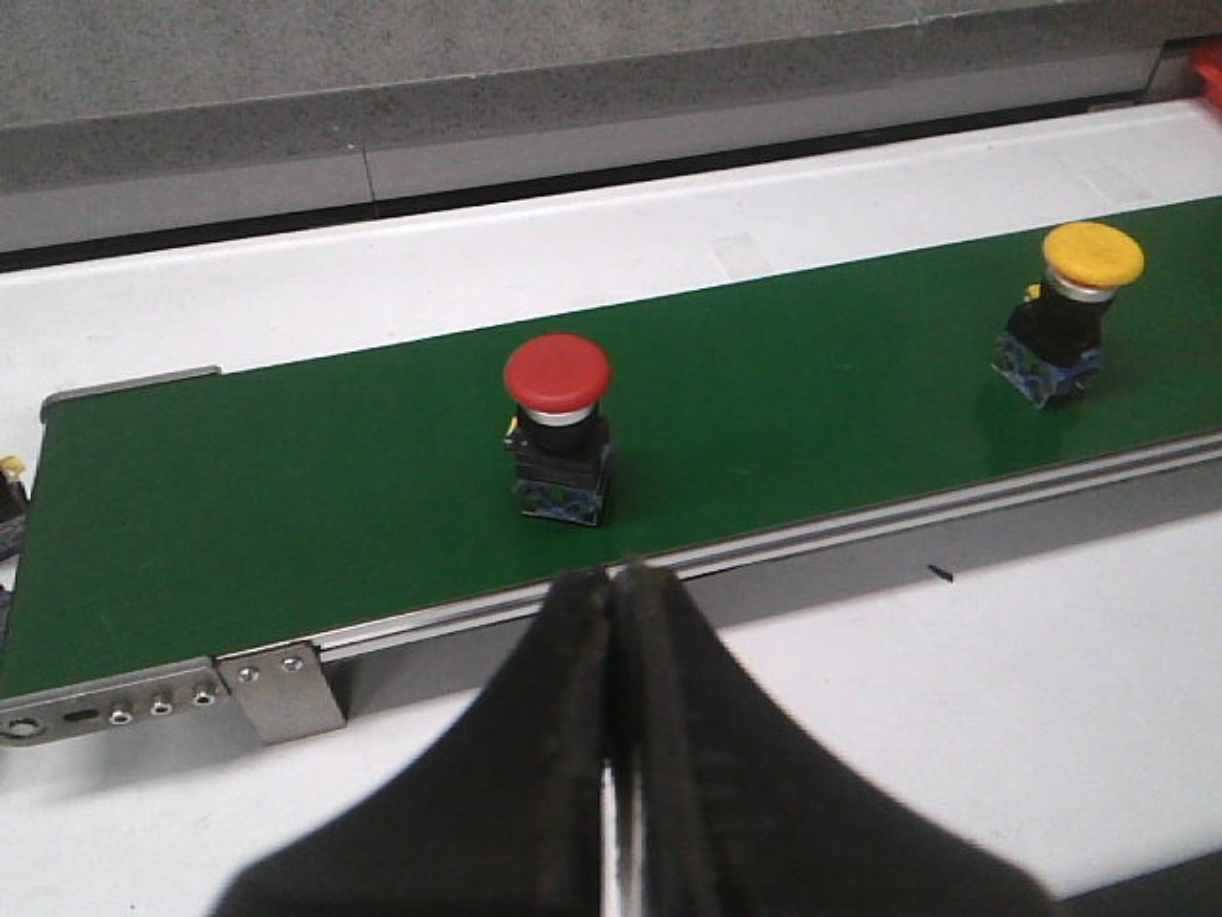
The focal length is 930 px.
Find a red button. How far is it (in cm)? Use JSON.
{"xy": [558, 373], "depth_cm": 33.2}
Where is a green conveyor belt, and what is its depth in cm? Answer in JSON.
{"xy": [218, 514], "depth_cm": 38.3}
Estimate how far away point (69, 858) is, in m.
0.358
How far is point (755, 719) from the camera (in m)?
0.081
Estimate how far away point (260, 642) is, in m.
0.344
